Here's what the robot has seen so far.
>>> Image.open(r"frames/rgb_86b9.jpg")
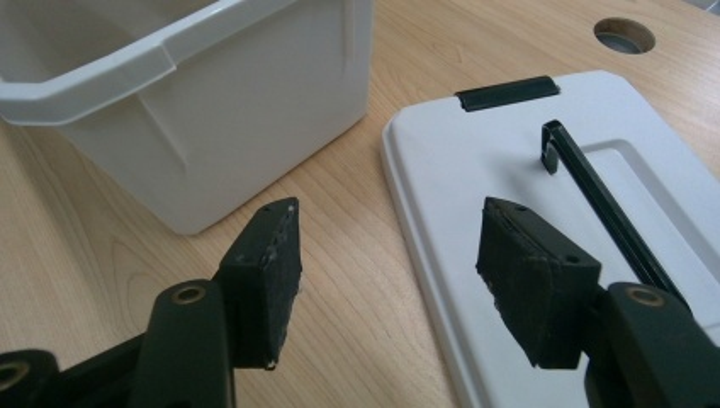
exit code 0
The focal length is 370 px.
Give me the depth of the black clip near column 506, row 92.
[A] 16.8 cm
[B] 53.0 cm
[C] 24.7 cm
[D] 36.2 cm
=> C
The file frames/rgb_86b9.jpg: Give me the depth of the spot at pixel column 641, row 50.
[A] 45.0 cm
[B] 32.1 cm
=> B
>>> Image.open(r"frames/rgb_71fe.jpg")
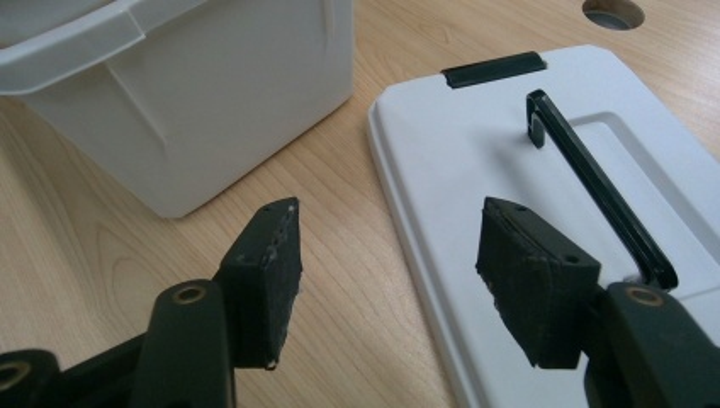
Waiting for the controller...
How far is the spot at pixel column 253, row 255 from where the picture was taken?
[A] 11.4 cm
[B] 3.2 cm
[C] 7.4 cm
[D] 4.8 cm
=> C
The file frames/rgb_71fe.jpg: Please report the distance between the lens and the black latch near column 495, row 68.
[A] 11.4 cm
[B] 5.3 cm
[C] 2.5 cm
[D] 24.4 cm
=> D
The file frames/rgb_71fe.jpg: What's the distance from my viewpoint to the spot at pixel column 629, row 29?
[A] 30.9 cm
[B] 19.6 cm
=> A
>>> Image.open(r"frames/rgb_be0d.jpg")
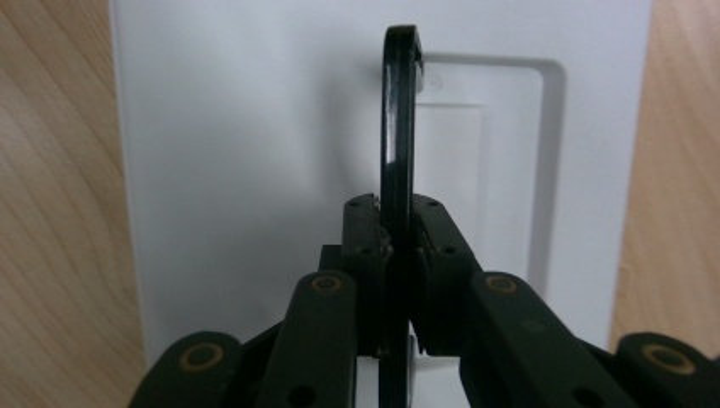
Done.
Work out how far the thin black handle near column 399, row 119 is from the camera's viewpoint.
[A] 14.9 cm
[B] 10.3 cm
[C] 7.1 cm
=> C
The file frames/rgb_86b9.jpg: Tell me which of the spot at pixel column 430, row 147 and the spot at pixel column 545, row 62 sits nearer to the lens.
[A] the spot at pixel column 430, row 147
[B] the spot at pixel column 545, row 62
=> A
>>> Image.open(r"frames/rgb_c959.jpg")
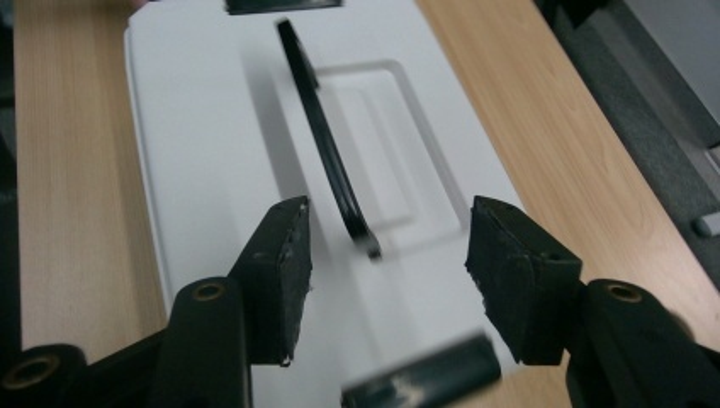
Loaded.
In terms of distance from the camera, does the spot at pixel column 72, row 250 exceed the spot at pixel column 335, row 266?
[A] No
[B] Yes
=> B
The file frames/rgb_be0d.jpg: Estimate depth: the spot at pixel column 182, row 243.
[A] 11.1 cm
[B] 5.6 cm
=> A
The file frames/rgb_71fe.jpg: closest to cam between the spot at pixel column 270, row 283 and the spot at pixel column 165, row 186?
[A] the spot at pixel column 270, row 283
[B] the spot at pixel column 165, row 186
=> A
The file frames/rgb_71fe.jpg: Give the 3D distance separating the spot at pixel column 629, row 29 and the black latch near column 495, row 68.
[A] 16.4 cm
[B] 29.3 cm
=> A
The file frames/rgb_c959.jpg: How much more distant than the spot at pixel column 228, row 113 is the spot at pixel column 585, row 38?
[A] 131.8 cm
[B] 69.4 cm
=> A
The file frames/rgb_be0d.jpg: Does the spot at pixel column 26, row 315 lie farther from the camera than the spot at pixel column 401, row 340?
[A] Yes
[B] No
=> A
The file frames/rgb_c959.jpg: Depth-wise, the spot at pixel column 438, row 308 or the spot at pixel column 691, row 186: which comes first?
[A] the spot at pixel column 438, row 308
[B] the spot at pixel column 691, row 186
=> A
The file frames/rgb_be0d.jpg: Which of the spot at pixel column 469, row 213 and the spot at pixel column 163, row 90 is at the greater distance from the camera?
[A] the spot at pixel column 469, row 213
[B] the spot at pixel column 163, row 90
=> A
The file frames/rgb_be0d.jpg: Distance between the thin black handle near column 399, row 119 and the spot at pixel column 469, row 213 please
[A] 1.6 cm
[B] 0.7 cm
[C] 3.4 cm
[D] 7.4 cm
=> D
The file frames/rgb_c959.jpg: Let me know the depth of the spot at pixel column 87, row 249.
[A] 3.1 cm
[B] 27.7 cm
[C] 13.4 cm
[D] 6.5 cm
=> B
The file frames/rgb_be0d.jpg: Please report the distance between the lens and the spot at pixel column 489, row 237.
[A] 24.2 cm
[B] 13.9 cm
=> B
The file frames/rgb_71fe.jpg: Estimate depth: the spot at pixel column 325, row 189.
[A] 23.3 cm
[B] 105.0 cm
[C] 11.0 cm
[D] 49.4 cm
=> A
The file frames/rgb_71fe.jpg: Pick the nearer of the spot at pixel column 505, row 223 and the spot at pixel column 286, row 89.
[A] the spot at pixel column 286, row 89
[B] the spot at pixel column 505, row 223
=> B
